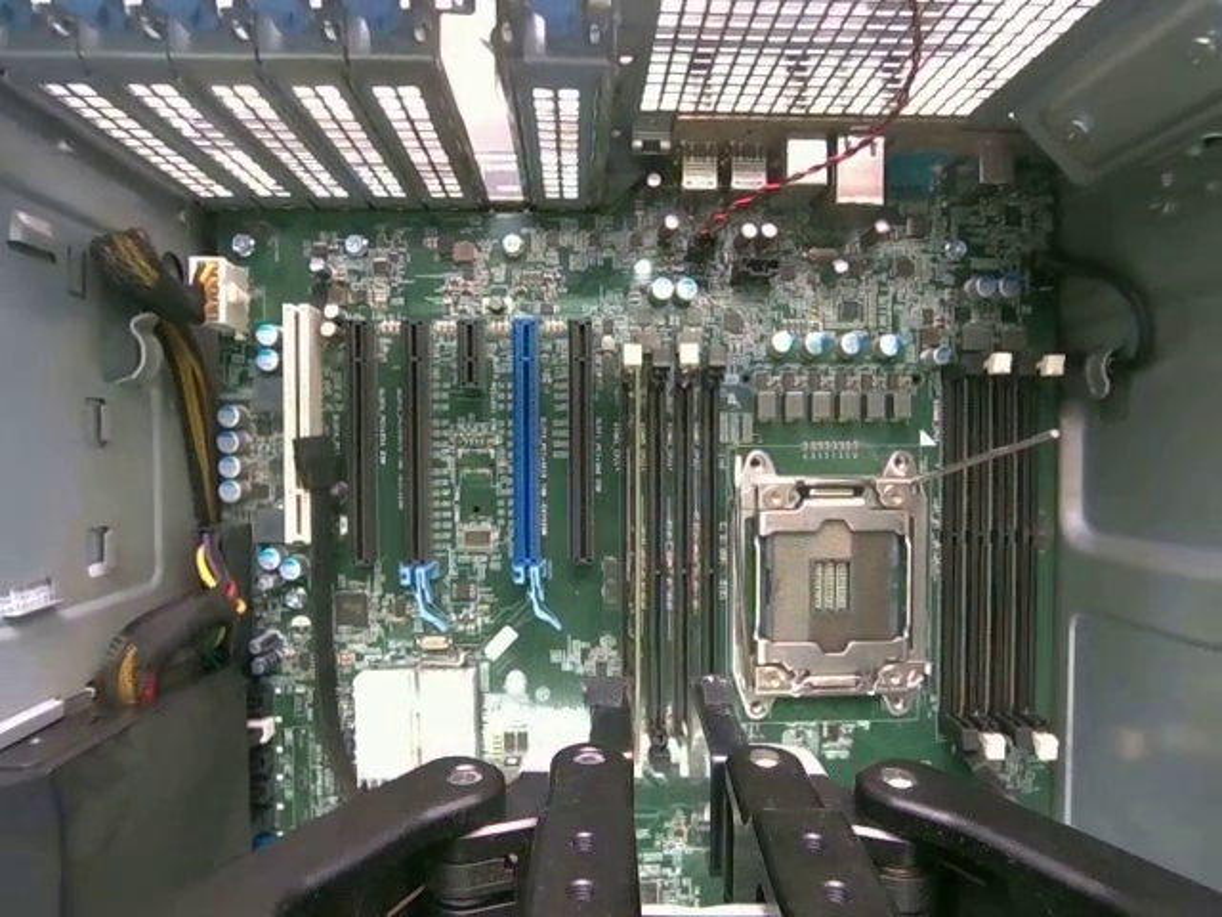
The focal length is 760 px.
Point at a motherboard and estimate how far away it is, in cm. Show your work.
Pixel: (625, 428)
Endpoints: (258, 572), (1052, 517)
Span in the image = sqrt((1052 - 258)^2 + (572 - 517)^2) = 796 px
Physical span: about 30.5 cm
Distance from the camera = focal length * physical span / span in the image = 760 * 30.5 / 796 = 29.1 cm
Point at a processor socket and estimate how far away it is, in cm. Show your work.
Pixel: (829, 553)
Endpoints: (827, 477), (830, 695)
Span in the image = sqrt((830 - 827)^2 + (695 - 477)^2) = 218 px
Physical span: about 8.3 cm
Distance from the camera = focal length * physical span / span in the image = 760 * 8.3 / 218 = 28.9 cm
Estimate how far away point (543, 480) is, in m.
0.284
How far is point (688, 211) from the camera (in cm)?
28.3
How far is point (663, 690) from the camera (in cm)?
28.4
